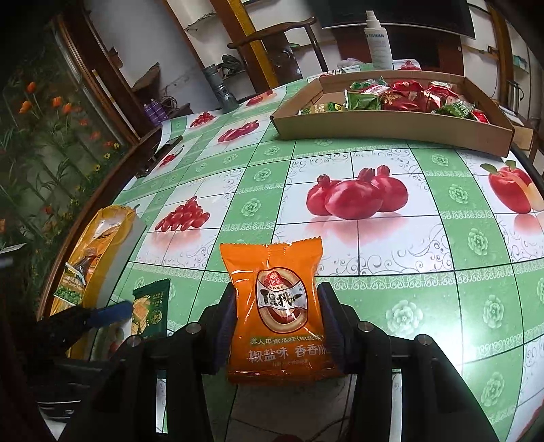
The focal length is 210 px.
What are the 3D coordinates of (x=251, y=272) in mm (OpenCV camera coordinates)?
(-14, 21, 110)

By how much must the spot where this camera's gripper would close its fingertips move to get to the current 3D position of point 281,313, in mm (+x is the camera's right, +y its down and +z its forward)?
(1, 3, -31)

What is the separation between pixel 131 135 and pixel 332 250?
1604 millimetres

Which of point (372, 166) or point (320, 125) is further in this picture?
point (320, 125)

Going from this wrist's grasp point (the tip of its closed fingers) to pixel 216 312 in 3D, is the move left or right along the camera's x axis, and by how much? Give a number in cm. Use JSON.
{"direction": "left", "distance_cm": 2.9}

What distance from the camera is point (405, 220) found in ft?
0.441

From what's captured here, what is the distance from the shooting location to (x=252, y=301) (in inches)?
4.02

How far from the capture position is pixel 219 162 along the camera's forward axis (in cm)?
29.4

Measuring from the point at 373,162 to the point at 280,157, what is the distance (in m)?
0.110

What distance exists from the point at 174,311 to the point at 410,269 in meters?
0.187

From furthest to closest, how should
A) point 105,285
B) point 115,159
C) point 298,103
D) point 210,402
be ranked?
point 115,159 → point 298,103 → point 105,285 → point 210,402

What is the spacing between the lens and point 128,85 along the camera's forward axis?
955 millimetres

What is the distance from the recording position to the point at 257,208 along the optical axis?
7.78 inches

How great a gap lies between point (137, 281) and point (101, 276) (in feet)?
0.196

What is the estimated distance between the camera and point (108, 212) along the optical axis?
0.298 m

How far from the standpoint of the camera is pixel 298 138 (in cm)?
25.3

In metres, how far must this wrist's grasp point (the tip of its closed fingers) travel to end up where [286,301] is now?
0.029

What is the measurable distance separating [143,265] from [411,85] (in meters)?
0.478

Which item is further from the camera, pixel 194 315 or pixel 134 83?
pixel 134 83

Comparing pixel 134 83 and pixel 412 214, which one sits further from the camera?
pixel 134 83

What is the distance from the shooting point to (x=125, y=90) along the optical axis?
37.65 inches

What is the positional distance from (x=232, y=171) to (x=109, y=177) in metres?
1.213

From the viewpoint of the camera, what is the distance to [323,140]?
234mm

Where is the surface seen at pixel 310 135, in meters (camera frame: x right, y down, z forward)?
(0.042, -0.123, 0.239)

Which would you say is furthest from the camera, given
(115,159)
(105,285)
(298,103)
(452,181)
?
(115,159)

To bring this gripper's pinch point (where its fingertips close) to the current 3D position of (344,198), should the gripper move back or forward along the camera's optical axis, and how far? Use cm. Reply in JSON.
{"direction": "forward", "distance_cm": 3.8}

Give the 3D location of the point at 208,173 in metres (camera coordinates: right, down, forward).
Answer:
(-0.100, -0.088, 0.283)
